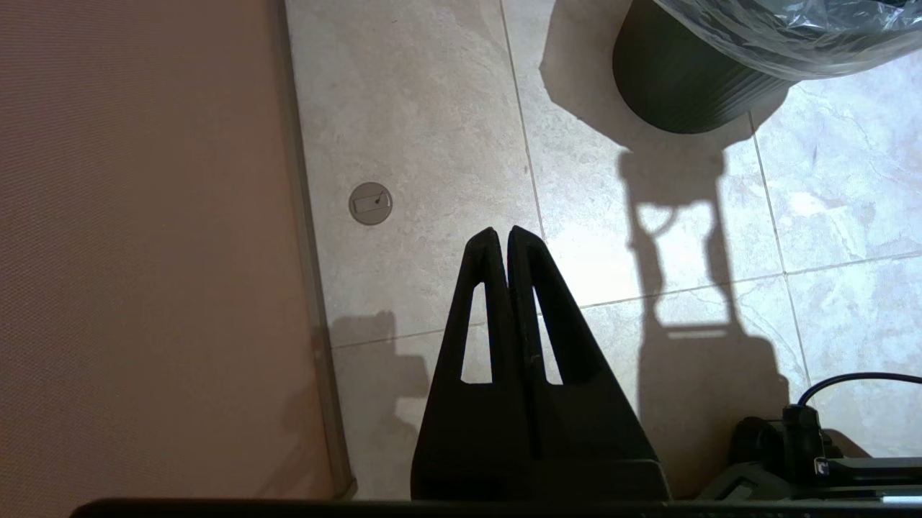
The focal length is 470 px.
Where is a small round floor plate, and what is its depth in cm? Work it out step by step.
Location: (371, 203)
Edge pixels: (348, 203), (392, 203)
Size in the image = 392 - 348 = 44 px
Physical size ~ 5.9 cm
Distance = focal length * physical size / size in the image = 470 * 5.9 / 44 = 63.0 cm
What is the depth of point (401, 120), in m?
0.637
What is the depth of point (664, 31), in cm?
47.2
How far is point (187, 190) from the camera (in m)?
0.373
